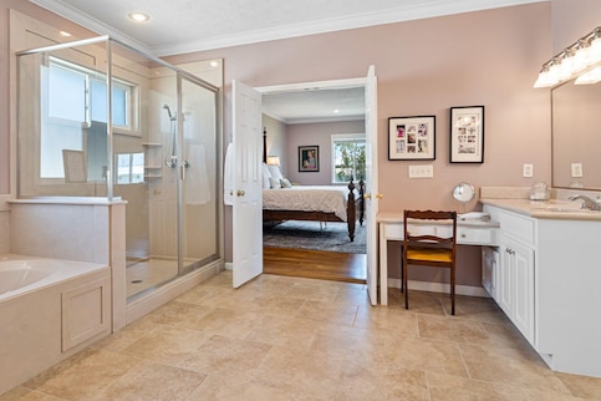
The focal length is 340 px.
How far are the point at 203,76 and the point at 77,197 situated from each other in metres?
2.10

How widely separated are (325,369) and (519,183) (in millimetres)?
2458

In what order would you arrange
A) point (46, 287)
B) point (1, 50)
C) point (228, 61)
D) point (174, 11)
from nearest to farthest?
point (46, 287)
point (1, 50)
point (174, 11)
point (228, 61)

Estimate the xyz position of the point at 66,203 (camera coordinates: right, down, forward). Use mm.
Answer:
(-1840, 24, 2467)

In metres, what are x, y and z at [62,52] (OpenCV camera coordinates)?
(-2.07, -1.28, 2.63)

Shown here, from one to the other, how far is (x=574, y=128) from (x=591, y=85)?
14.3 inches

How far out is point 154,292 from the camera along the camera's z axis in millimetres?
2903

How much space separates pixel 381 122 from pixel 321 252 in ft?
7.07

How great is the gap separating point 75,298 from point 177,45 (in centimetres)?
316

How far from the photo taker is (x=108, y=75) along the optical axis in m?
2.56

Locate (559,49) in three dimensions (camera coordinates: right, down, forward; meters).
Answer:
(2.13, -1.28, 3.00)

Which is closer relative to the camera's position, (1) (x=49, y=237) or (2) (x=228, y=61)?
(1) (x=49, y=237)

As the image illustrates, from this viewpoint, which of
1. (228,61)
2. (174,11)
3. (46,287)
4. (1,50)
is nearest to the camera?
(46,287)

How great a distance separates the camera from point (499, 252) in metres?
2.90

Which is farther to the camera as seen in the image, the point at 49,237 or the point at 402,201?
the point at 402,201

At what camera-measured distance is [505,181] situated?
3.32 metres

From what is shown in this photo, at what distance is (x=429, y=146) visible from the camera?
3407mm

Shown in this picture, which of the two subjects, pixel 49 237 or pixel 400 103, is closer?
pixel 49 237

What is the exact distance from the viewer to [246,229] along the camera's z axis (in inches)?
140

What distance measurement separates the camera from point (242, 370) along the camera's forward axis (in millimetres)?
2041

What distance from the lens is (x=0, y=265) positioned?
2.29 meters

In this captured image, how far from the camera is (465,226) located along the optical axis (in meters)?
3.03

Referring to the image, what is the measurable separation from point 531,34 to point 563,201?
1488 millimetres
